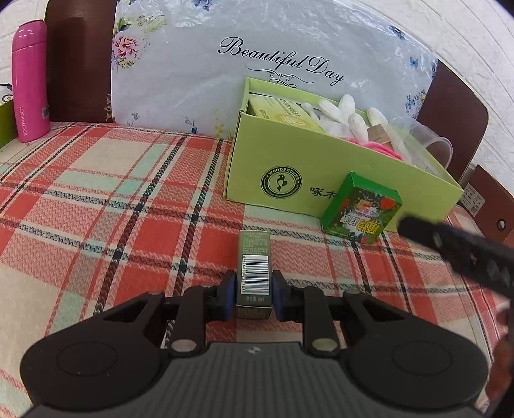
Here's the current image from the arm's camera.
- To set a sponge in the opposite half of the image from the small green printed box @ (361,205), should the robot put it in the left or right half?
- Left.
- From a fixed spot the same distance from both, which of the barcode @ (254,267) or the small green printed box @ (361,205) would need less zoom to fill the frame?
- The small green printed box.
- If both were moved onto an empty tray, which would take up more of its surface, the barcode @ (254,267) or the small green printed box @ (361,205)?
- The small green printed box.
